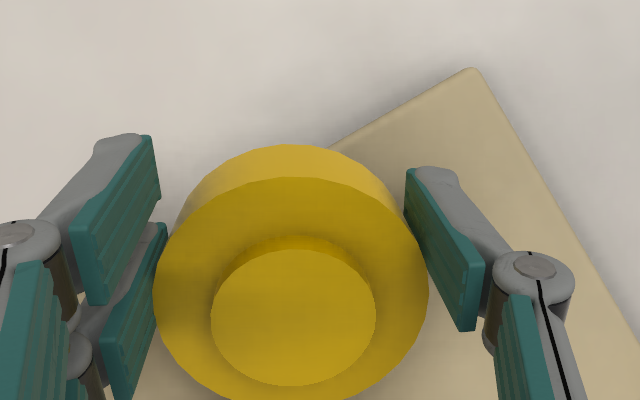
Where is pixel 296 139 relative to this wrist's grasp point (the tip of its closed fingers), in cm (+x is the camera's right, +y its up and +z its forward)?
(0.0, 3.0, 5.7)

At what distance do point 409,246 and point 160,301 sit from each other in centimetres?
6.3

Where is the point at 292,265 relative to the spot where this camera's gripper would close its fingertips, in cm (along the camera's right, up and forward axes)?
(0.2, -0.7, -1.4)

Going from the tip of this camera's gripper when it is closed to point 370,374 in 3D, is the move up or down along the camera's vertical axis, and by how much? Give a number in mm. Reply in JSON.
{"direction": "down", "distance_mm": 40}

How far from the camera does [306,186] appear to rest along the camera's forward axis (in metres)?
0.119

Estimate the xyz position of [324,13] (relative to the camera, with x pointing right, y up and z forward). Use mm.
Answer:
(2, 69, 192)

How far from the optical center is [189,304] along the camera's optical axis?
12.9cm

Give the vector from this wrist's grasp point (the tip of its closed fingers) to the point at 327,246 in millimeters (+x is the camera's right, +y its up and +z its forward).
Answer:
(10, -3, -10)

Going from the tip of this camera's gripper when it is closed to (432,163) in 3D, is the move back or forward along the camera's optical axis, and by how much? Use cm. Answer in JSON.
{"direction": "forward", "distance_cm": 4.1}

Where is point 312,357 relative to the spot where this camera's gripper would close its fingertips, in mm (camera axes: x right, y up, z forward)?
(6, -32, -3)

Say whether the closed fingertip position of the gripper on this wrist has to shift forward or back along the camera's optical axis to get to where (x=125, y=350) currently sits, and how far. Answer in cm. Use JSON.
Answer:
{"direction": "back", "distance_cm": 2.5}

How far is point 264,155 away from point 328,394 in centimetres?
6.8

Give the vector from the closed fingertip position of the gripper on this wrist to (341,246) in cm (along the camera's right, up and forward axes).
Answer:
(1.4, -0.3, -0.7)

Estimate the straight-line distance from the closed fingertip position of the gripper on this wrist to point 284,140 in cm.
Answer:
6.4

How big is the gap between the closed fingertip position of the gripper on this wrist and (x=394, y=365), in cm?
4.8

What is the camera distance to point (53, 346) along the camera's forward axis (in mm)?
76

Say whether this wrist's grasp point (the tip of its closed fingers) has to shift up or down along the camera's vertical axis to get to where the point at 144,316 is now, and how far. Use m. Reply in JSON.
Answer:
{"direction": "down", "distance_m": 0.019}

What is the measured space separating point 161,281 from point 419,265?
0.064 m

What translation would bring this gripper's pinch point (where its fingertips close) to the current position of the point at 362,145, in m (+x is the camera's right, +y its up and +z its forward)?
(0.022, 0.026, 0.040)

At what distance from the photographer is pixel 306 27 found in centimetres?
19.1
